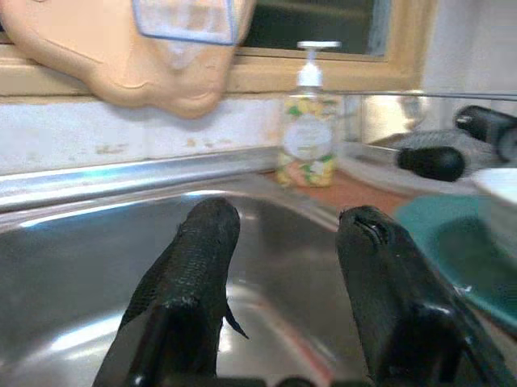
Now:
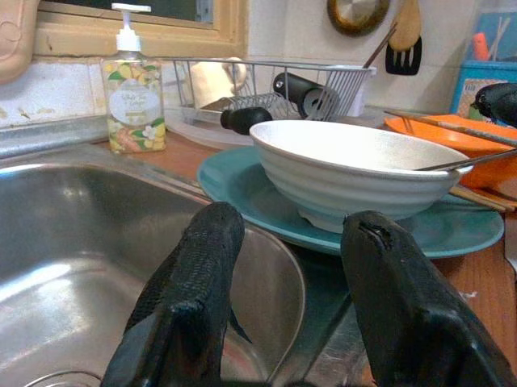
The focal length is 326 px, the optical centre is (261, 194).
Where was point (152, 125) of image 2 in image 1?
[321, 160]
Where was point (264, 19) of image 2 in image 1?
[445, 48]
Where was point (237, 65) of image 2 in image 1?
[416, 98]
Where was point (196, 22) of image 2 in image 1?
[366, 56]
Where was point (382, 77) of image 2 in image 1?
out of view
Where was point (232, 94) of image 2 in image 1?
[406, 130]
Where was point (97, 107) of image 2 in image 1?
[267, 139]
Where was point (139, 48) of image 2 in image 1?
[319, 84]
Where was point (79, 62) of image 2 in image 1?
[258, 98]
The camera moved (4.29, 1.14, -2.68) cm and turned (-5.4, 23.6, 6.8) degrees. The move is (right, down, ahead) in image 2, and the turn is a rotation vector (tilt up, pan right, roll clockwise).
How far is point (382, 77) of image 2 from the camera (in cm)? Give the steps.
In image 1: out of view, so can't triangulate
Depth ≈ 76.3 cm
